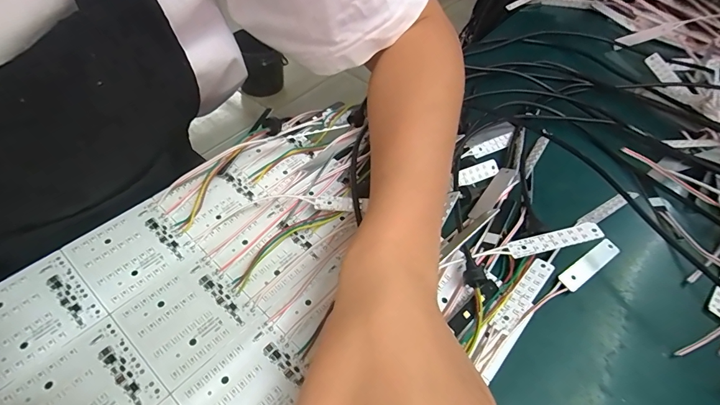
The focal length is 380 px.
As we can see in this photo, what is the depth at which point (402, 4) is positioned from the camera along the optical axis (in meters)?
0.246

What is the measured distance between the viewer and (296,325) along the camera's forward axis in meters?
0.213

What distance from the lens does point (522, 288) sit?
9.25 inches

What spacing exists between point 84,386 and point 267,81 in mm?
1502

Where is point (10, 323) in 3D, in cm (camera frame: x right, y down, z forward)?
(-18.1, 6.3, 19.9)

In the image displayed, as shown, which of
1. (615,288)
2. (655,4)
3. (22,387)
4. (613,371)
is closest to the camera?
(22,387)

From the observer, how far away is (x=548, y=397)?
20.4 cm

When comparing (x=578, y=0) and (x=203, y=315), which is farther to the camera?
(x=578, y=0)

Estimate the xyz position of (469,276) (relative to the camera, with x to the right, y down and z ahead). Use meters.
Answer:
(0.064, 0.044, 0.227)

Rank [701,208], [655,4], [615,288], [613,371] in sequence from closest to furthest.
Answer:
[613,371], [615,288], [701,208], [655,4]

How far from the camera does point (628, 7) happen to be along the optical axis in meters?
0.470

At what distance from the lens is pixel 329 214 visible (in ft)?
0.815

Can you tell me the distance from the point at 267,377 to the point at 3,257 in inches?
6.14

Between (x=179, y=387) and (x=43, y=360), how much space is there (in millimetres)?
69

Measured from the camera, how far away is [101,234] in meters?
0.236

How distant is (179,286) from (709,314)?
32.4cm

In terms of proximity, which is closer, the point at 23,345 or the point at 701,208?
the point at 23,345

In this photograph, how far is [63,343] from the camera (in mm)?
195

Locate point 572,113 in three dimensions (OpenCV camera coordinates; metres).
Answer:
(0.193, -0.081, 0.349)

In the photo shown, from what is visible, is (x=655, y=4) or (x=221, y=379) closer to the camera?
(x=221, y=379)

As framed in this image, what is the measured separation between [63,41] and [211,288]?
13.7 centimetres

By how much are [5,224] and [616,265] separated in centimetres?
35.9

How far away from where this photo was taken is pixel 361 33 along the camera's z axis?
9.93 inches
